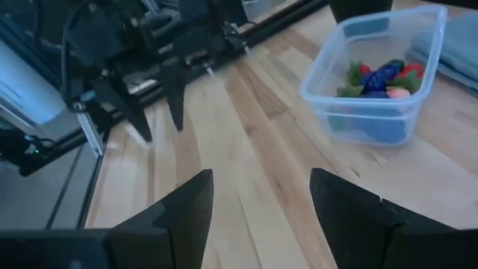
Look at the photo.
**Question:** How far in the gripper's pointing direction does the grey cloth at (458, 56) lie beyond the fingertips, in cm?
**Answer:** 21.8 centimeters

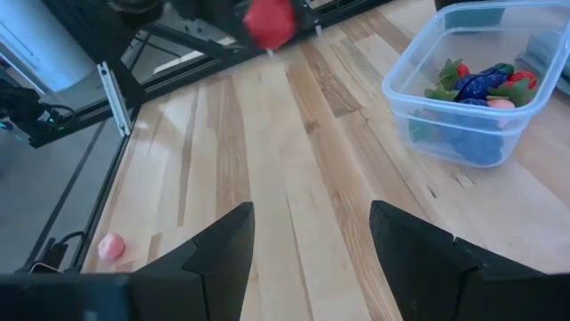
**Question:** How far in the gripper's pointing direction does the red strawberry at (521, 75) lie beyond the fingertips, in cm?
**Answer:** 22.2 centimeters

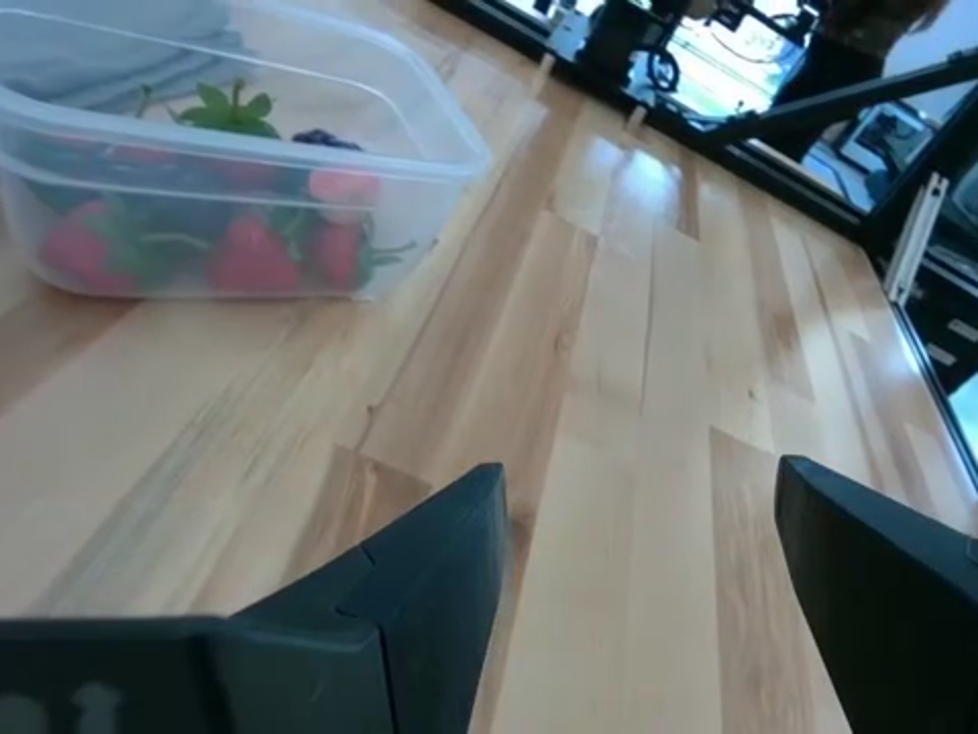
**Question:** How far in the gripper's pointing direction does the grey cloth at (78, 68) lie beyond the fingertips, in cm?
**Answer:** 20.3 centimeters

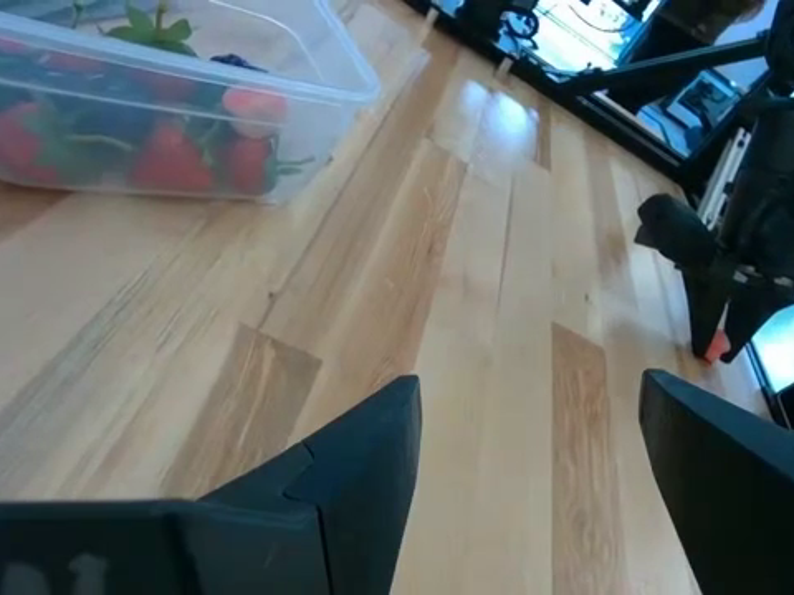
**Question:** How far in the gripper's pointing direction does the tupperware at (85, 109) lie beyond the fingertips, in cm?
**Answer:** 11.5 centimeters

